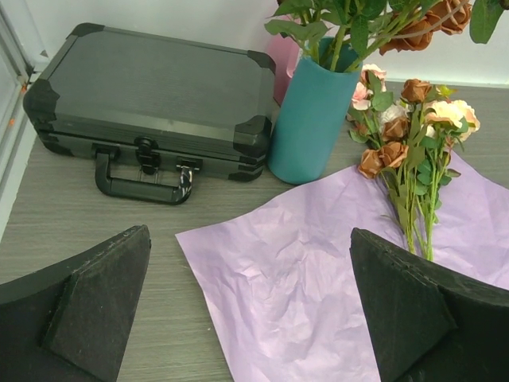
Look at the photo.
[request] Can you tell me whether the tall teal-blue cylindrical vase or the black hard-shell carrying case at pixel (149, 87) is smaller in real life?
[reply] the tall teal-blue cylindrical vase
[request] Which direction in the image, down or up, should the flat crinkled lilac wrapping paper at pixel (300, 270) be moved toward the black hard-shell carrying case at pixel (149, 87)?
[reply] up
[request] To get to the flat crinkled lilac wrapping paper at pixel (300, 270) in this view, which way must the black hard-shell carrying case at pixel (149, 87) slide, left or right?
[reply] right
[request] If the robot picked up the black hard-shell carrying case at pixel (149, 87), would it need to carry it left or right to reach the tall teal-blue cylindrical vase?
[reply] right
